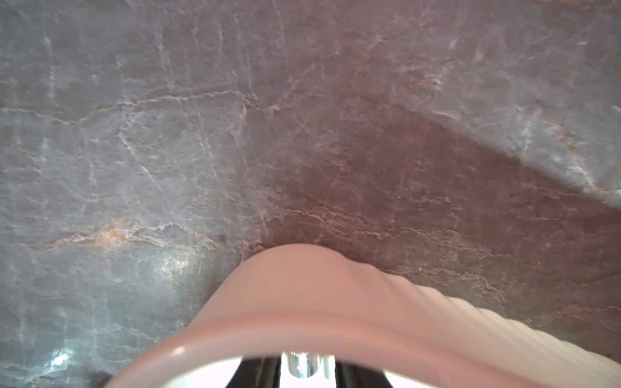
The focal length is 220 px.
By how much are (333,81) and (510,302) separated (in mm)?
134

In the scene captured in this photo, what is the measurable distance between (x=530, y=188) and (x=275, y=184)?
11.9cm

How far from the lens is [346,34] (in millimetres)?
89

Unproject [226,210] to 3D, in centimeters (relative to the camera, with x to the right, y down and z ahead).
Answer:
(-3.8, 0.8, 10.1)

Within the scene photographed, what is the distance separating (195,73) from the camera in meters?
0.09

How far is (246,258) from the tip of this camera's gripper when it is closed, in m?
0.04

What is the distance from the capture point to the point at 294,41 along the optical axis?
3.53 inches

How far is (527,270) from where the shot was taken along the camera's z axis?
4.25 inches

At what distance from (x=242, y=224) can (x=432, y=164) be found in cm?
9.1

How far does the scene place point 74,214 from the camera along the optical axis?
0.330 ft

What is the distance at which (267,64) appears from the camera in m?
0.09

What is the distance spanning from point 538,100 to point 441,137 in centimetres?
4.4

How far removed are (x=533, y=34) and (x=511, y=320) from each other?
126 millimetres

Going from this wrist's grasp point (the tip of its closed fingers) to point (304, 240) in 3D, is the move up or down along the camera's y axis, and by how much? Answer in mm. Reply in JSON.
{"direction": "up", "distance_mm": 29}

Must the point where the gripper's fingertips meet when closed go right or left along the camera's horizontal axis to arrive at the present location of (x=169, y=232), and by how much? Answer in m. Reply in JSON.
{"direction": "left", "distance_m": 0.065}

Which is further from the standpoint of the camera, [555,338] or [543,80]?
[555,338]

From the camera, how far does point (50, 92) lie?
9.1cm

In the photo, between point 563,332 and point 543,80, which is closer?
point 543,80

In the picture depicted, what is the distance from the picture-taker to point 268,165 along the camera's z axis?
0.10 metres

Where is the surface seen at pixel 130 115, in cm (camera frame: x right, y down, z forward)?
(-7.7, -3.1, 9.3)

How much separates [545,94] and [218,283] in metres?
0.17

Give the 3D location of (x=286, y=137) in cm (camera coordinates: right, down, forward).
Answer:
(-1.0, -2.3, 9.6)

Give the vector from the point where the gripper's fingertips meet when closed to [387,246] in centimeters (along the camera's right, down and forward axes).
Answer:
(3.8, -2.6, 0.9)

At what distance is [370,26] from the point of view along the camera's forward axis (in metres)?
0.09
